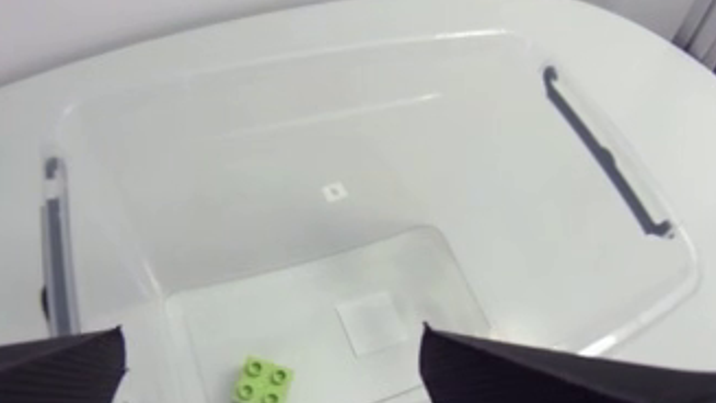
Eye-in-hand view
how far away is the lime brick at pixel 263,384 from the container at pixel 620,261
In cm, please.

22.7cm

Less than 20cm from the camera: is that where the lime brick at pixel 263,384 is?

no

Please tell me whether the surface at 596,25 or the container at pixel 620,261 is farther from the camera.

the surface at 596,25

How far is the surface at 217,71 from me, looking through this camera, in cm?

22.3cm

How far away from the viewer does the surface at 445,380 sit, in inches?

3.8in

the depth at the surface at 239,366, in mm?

313mm

